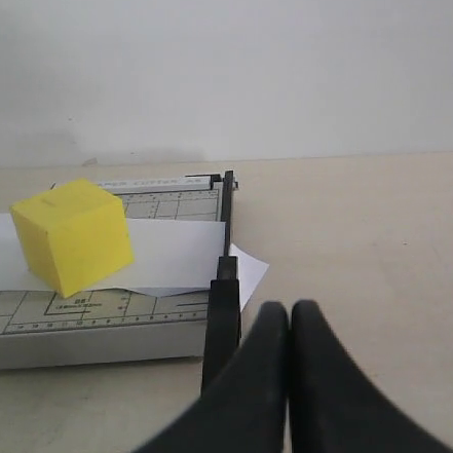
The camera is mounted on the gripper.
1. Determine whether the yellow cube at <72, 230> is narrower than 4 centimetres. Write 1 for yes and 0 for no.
0
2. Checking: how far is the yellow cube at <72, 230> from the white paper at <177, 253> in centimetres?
The estimated distance from the white paper at <177, 253> to the yellow cube at <72, 230> is 9.4 centimetres.
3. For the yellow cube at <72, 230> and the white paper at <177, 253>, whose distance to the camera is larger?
Between the yellow cube at <72, 230> and the white paper at <177, 253>, the more distant from the lens is the white paper.
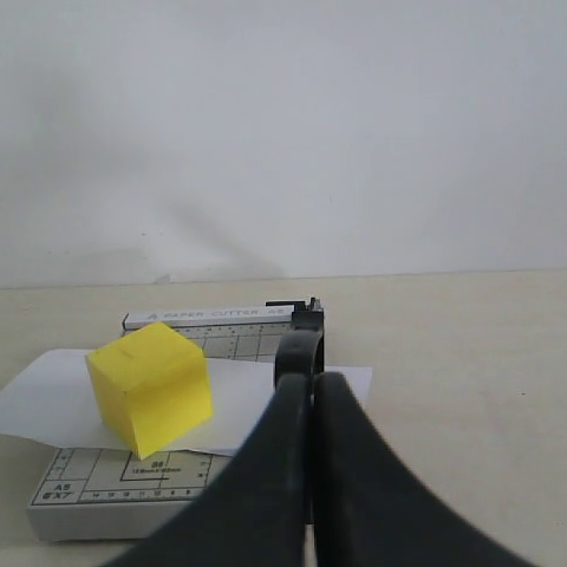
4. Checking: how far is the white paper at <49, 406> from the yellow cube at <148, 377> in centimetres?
The estimated distance from the yellow cube at <148, 377> to the white paper at <49, 406> is 12.7 centimetres.
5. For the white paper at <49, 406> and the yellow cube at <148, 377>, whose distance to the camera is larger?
Between the white paper at <49, 406> and the yellow cube at <148, 377>, the more distant from the lens is the white paper.
